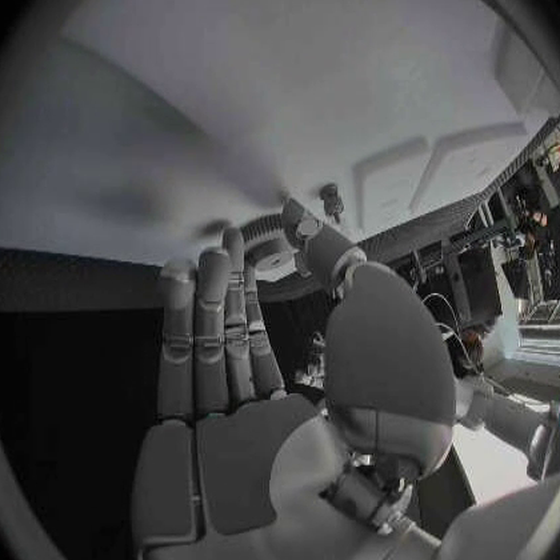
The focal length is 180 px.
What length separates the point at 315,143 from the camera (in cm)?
7.8

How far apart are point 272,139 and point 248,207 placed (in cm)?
4.6

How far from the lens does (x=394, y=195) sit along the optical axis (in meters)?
0.128

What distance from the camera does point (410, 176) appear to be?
0.106 metres

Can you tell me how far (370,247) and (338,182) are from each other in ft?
0.765

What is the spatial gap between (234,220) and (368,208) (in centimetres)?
11.2

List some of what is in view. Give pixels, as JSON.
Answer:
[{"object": "dark textured band", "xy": [52, 287]}]

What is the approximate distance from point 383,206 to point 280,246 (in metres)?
0.099

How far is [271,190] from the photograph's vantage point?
0.103m

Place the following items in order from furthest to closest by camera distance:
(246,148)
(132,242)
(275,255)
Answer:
(275,255), (132,242), (246,148)

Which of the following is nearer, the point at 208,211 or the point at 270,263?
the point at 208,211

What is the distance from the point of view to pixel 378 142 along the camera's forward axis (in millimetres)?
81

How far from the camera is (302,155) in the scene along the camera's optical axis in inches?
3.30

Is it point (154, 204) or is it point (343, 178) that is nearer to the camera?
point (154, 204)

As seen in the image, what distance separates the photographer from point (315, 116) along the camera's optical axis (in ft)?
0.208

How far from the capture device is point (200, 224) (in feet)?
0.362

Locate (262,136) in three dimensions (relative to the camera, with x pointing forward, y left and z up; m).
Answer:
(0.068, 0.008, 0.049)

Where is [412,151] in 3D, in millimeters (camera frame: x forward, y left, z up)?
(84, -82, 66)
